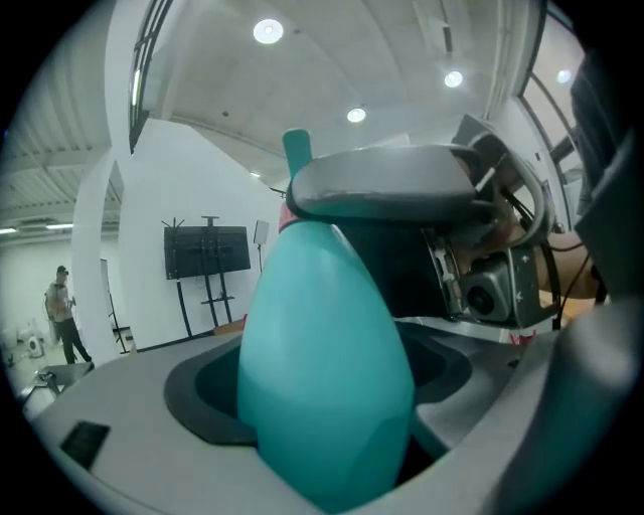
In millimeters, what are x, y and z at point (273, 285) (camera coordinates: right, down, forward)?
(-21, 12, 62)

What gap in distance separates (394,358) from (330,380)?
0.079ft

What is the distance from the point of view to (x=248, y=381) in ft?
0.155

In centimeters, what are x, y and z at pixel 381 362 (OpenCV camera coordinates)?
(2.0, 3.7, 4.5)

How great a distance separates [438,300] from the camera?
7.9 centimetres

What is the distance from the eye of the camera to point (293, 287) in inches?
2.33

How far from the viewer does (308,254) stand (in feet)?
0.215

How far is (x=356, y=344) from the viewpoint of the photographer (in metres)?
0.048

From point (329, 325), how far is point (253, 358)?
33 millimetres

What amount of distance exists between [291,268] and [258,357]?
38mm

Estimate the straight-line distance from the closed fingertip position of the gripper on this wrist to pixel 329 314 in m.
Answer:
0.066

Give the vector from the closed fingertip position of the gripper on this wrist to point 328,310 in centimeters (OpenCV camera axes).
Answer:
(-0.6, -3.3, -5.6)

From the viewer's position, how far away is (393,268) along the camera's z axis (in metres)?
0.094

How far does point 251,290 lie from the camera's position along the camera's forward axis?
5.412ft

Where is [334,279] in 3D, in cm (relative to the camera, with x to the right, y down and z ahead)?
(0.4, 0.9, 6.1)

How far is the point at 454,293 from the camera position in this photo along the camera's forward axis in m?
0.072

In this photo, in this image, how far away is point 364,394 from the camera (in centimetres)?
3.9

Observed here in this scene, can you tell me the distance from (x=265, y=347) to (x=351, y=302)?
3.7 cm
